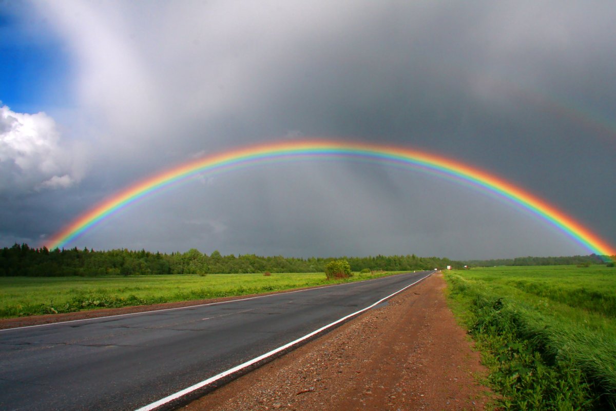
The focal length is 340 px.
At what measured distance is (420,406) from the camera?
491 cm

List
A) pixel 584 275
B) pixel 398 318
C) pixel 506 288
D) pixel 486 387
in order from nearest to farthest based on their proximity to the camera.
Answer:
pixel 486 387
pixel 398 318
pixel 506 288
pixel 584 275

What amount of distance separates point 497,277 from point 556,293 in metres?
35.9

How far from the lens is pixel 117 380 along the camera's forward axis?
5969 millimetres

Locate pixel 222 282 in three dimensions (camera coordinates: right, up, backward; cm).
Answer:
(-1493, -1345, -5931)

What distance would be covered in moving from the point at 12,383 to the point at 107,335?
15.7 ft

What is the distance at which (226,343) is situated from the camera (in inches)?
356

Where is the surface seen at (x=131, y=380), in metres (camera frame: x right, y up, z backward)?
(-3.09, -3.07, -5.96)

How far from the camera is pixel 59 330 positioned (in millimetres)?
11562

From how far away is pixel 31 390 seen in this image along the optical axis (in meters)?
5.47

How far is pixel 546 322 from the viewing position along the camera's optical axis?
9.50 metres

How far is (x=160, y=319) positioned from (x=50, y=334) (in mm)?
3803

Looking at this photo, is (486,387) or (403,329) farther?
(403,329)

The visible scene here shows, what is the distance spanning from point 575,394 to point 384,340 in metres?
5.13

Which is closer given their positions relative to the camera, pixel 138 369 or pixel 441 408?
pixel 441 408

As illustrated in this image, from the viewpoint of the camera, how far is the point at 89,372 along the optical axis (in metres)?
6.50

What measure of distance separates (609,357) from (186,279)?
7936 centimetres

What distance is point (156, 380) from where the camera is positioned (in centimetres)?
595

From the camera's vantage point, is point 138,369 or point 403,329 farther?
point 403,329

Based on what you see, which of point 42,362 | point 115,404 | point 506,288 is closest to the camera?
point 115,404

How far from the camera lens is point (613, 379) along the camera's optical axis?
15.6 feet

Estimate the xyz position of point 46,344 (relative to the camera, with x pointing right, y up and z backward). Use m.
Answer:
(-7.01, -3.73, -9.11)

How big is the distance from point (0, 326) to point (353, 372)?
45.4 feet
